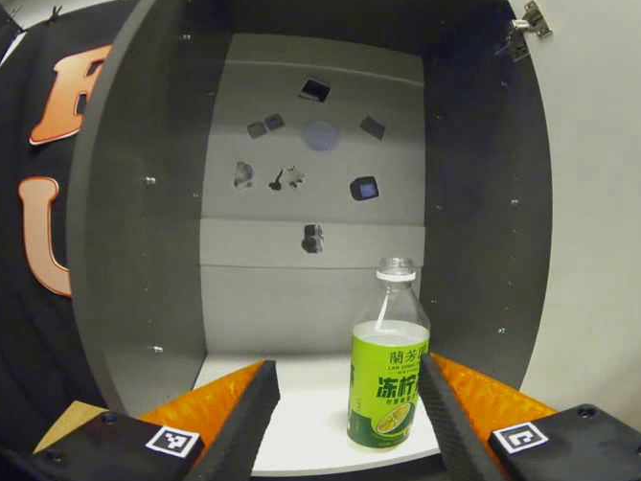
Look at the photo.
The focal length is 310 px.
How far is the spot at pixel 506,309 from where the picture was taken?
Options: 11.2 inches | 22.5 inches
11.2 inches
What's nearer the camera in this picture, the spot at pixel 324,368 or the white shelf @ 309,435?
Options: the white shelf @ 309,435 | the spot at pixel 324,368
the white shelf @ 309,435
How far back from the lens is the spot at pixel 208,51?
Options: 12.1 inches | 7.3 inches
12.1 inches
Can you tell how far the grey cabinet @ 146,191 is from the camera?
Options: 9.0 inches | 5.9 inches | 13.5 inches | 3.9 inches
9.0 inches
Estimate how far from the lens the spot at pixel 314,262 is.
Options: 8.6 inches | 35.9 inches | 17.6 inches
17.6 inches
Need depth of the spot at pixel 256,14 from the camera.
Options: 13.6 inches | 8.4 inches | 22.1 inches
13.6 inches
